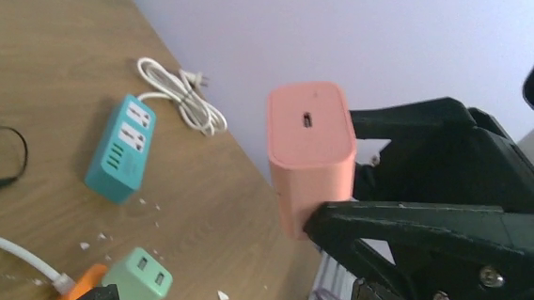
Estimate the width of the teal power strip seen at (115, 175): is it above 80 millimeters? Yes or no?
no
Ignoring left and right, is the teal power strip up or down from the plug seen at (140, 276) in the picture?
up
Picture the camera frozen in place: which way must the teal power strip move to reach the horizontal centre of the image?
right
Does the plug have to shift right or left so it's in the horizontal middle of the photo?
right
